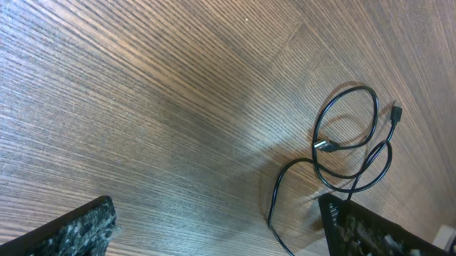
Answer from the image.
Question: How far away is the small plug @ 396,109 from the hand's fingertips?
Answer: 26.5 centimeters

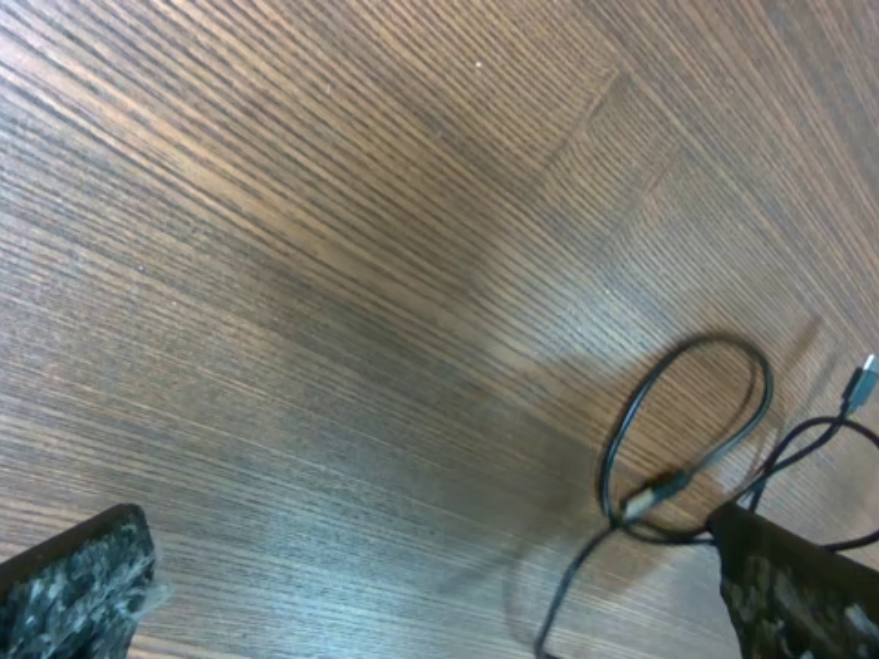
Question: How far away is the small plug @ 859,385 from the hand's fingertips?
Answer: 29.7 centimeters

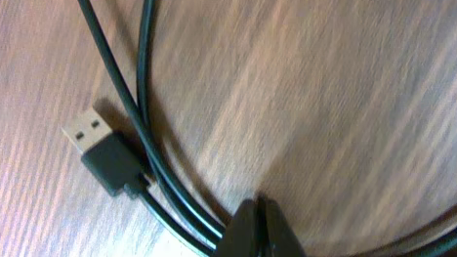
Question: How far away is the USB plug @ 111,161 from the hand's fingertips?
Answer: 5.2 centimeters

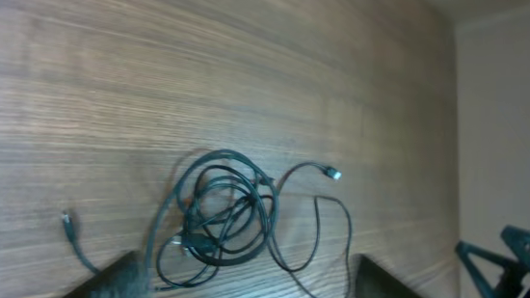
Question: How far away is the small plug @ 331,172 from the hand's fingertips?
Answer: 40.3 centimeters

